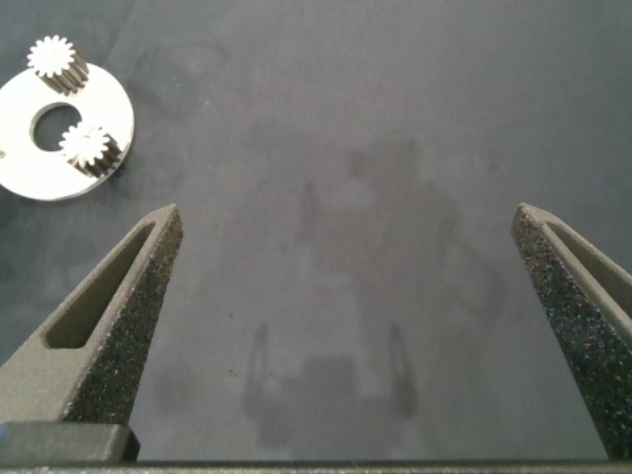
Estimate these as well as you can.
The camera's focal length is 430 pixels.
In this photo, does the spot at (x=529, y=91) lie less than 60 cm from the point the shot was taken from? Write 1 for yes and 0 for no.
1
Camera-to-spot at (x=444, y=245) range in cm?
36.1 cm
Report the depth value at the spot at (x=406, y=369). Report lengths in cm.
33.8 cm
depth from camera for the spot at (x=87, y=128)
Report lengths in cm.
35.2 cm
